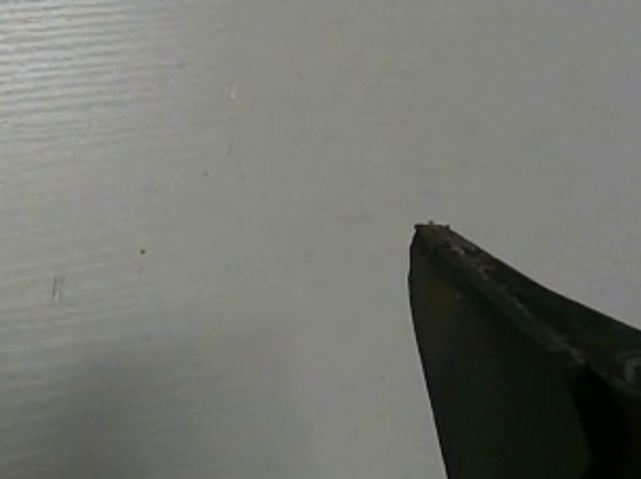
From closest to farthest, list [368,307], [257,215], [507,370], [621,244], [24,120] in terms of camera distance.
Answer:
[507,370] → [24,120] → [257,215] → [368,307] → [621,244]

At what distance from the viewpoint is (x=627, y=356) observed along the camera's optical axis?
0.301ft

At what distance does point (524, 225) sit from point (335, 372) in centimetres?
9.5

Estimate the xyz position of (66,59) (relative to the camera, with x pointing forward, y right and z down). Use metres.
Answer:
(0.237, -0.076, -0.054)

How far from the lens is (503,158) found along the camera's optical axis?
0.32m

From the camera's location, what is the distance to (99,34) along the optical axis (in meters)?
0.24

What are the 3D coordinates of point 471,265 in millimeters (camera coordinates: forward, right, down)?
(123, 21, 3)

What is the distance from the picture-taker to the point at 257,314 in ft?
0.88

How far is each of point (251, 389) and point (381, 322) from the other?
0.05 meters

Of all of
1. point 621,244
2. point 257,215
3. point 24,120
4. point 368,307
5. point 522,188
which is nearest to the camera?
point 24,120

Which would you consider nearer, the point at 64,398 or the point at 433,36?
the point at 64,398

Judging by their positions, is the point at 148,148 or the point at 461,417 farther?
the point at 148,148

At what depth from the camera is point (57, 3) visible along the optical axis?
0.23 m

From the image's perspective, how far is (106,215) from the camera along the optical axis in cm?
24.4

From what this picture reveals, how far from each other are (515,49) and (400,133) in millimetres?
63

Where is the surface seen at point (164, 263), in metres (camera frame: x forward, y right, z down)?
(0.253, -0.048, 0.007)

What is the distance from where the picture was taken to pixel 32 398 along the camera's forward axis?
23.5 centimetres

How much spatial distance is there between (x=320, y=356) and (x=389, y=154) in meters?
0.07

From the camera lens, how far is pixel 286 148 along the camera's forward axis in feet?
0.90

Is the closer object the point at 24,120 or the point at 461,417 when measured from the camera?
the point at 461,417

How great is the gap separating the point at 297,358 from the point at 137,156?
84 mm

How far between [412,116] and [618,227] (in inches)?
4.11

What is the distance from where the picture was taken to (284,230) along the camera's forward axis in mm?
274
